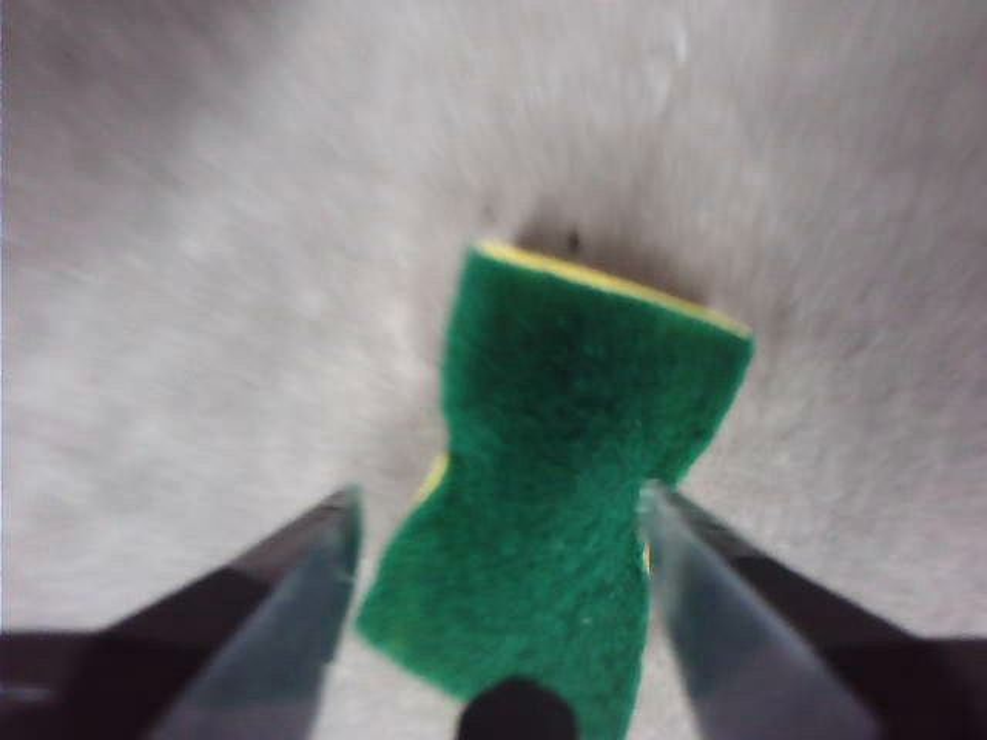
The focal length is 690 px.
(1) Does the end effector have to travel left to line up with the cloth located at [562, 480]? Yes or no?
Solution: no
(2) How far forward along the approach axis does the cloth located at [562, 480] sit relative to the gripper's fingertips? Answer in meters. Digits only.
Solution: 0.018
